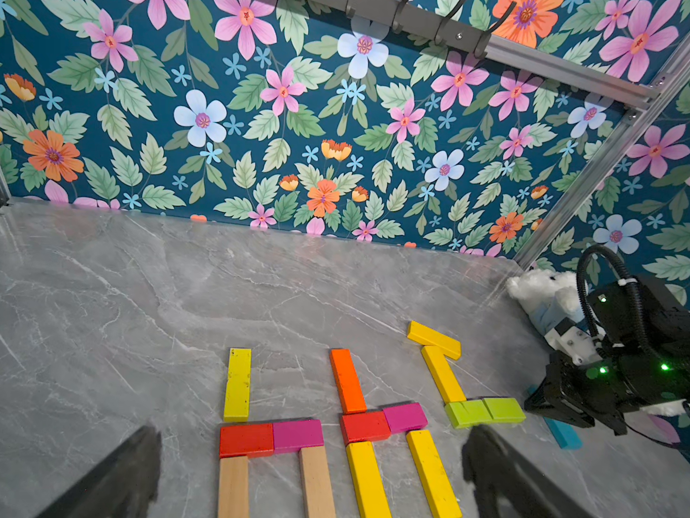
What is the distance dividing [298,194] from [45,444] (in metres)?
0.512

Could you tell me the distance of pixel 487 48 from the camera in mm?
519

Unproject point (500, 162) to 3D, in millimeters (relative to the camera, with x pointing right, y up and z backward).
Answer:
(326, 191, -700)

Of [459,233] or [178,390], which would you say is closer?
[178,390]

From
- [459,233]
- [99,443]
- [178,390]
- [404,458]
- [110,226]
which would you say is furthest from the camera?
[459,233]

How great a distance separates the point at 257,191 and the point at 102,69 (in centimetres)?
29.5

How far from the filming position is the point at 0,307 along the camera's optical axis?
370 mm

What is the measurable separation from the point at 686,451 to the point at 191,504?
0.790 meters

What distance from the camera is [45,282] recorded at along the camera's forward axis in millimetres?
414

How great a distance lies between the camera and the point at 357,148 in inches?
24.26

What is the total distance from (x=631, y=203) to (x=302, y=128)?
67.5 cm

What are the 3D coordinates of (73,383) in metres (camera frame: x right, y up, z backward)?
(-0.315, -0.136, -0.338)

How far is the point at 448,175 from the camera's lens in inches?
27.36

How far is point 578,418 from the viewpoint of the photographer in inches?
17.92

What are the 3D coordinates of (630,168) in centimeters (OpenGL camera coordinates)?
(57.1, 16.9, -68.6)

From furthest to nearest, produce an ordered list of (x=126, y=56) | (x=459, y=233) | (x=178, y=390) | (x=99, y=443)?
(x=459, y=233) → (x=126, y=56) → (x=178, y=390) → (x=99, y=443)

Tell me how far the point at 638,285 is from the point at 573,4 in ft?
1.406

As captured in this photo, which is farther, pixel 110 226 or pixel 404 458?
pixel 110 226

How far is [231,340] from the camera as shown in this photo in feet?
1.462

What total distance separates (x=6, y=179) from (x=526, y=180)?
40.52 inches

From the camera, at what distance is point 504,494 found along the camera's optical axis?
3.23 inches

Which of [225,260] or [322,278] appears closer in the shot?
[225,260]

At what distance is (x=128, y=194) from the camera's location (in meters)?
0.572
